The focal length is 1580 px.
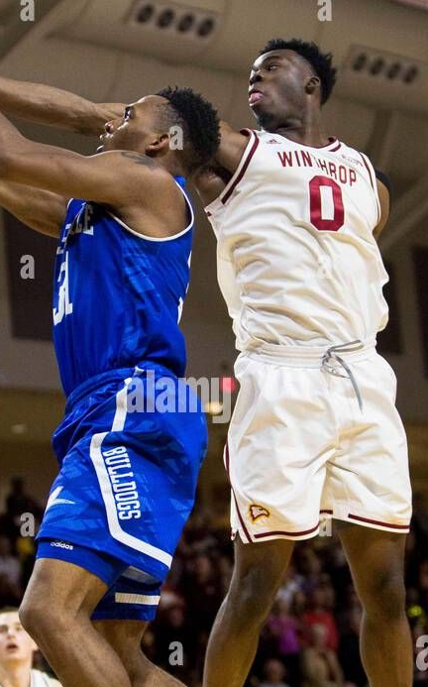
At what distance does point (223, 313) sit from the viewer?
20652 millimetres

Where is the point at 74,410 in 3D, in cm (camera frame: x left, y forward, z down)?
(41, 468, 20)

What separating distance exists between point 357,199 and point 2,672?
4.26 metres

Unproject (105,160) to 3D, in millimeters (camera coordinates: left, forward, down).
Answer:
(318, 4658, -536)

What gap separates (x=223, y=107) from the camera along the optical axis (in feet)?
56.4

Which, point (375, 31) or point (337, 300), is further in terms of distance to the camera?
point (375, 31)

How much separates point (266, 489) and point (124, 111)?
1.31m

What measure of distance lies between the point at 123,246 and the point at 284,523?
1061mm

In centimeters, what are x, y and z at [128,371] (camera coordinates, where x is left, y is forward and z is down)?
(25, 466, 8)

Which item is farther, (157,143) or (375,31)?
(375,31)

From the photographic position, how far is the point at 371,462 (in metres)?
5.23

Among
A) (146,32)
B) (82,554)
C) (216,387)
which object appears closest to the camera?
(82,554)

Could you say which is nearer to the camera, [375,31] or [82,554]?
[82,554]

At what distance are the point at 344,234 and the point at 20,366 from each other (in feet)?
45.2

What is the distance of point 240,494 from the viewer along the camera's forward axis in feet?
16.9

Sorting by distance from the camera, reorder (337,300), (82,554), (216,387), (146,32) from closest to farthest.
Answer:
(82,554)
(337,300)
(146,32)
(216,387)

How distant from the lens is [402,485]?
17.3 feet

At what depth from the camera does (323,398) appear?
518 centimetres

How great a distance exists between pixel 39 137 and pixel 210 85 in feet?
6.69

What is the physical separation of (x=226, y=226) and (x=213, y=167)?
203 millimetres

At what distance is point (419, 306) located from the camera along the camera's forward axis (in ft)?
74.0

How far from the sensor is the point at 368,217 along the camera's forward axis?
17.9 feet

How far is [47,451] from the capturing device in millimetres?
23705
